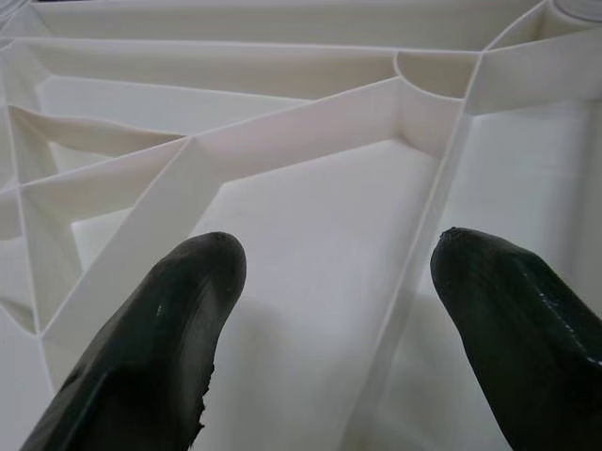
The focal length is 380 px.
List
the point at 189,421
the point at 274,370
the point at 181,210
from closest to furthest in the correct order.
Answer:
1. the point at 189,421
2. the point at 274,370
3. the point at 181,210

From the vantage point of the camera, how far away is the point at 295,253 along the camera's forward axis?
0.485ft

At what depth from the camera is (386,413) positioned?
0.348 ft

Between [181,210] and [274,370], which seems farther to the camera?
[181,210]

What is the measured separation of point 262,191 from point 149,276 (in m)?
0.105

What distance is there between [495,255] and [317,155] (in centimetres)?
10.9

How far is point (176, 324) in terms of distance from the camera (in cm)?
6.3

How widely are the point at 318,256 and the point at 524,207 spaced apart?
0.246 feet

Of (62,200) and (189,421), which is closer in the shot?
(189,421)

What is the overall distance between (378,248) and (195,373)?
86 millimetres

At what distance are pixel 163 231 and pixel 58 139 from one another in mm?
113

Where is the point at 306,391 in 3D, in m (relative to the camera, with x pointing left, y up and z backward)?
(-0.001, -0.050, -0.116)

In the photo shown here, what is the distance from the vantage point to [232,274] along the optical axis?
0.089 metres

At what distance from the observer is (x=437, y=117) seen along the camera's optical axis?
146mm

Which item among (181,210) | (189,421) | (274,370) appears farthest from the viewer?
(181,210)

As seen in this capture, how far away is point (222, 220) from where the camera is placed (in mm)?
170

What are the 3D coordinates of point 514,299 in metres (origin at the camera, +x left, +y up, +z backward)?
(-0.037, -0.013, -0.066)

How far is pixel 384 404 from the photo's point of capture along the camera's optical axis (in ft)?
0.353

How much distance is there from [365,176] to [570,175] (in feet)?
0.241

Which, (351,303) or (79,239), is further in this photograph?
(79,239)

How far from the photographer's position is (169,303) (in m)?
0.064

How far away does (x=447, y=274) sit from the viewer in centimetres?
9.0

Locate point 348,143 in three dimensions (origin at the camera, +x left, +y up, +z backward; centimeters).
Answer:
(-2.0, 3.7, -16.6)
